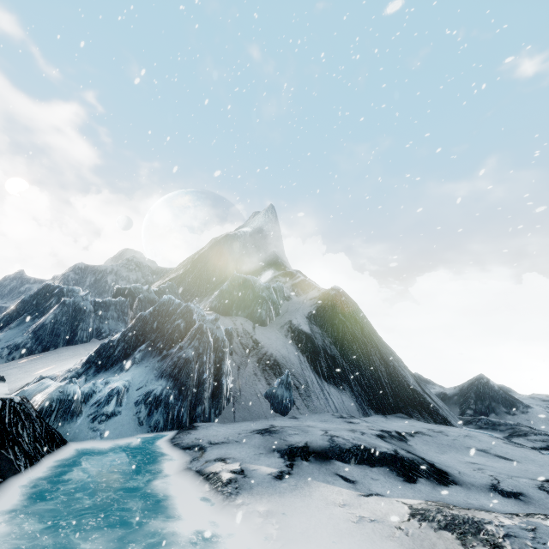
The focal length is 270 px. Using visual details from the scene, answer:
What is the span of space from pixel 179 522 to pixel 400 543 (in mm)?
3734

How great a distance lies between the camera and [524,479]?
7.62 meters

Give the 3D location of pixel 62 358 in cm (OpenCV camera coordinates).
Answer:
(-1369, 539, 1770)

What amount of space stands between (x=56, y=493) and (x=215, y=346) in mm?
9317

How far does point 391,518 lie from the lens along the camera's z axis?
16.9ft

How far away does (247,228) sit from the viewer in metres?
51.8

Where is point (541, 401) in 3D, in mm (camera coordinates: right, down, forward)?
(40154, 19014, 41250)

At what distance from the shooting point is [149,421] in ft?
32.6

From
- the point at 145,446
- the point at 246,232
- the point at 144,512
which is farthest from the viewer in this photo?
the point at 246,232

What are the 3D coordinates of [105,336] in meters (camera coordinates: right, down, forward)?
(-14.11, 5.18, 22.86)

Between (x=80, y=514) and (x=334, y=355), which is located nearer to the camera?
(x=80, y=514)

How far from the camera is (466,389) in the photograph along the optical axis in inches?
1091

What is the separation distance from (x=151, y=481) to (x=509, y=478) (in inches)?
376

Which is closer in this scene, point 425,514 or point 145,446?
point 425,514

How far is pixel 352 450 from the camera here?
798cm

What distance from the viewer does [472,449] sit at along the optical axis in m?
11.2

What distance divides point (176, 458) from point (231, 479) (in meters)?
2.34

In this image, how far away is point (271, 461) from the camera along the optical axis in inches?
286

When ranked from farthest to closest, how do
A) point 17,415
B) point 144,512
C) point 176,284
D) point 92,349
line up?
point 176,284, point 92,349, point 17,415, point 144,512

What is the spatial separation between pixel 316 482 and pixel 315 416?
7.41 meters

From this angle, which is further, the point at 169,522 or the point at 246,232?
the point at 246,232

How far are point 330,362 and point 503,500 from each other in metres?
12.4

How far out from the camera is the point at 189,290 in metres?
36.0
